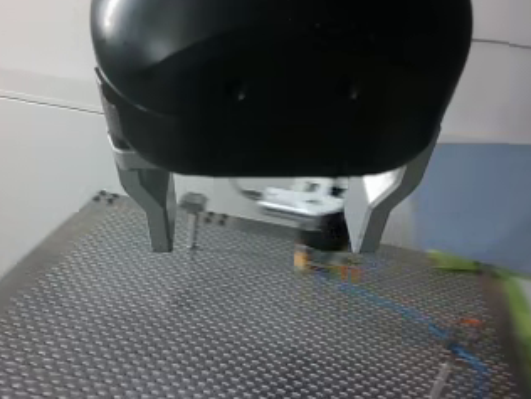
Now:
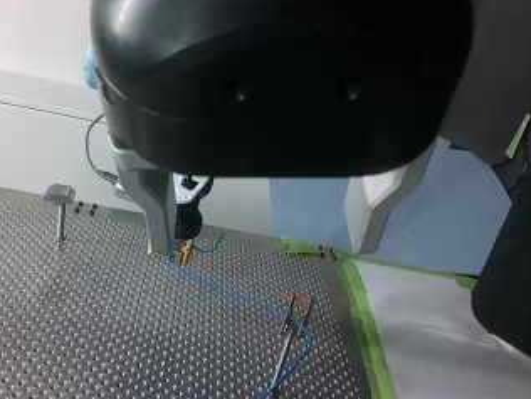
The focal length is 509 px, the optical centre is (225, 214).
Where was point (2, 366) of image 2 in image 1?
[134, 373]
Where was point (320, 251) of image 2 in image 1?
[475, 268]
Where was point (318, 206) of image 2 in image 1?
[471, 216]
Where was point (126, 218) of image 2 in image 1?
[261, 229]
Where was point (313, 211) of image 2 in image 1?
[465, 221]
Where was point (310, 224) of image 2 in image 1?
[461, 236]
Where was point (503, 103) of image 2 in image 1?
out of view
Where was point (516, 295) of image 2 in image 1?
out of view
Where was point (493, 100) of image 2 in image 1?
out of view
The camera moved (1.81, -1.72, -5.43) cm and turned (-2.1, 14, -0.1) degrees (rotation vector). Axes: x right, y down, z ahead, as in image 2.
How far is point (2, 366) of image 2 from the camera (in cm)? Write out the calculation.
In image 1: (134, 373)
Lens distortion: small
With the camera's turn undone = (134, 373) rotated by (2.1, -14, 0.1) degrees = (-1, 364)
Parallax in x = -1 − 2 = -3 px, too small to triangulate
Depth by eye ≈ 66.2 cm
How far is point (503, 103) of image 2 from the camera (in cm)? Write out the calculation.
In image 1: out of view, so can't triangulate
Depth by eye ≈ 135.6 cm
